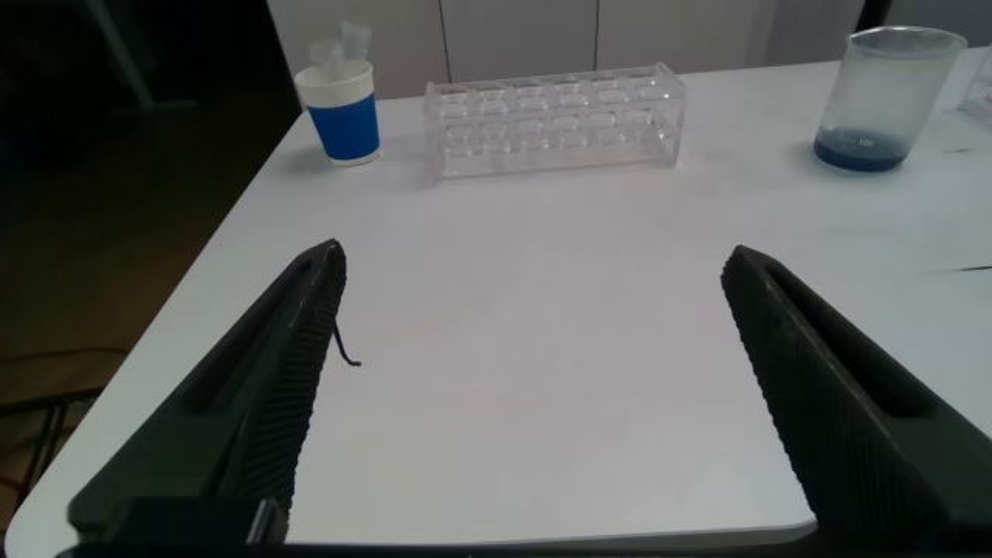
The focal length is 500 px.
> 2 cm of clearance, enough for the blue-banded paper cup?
nope
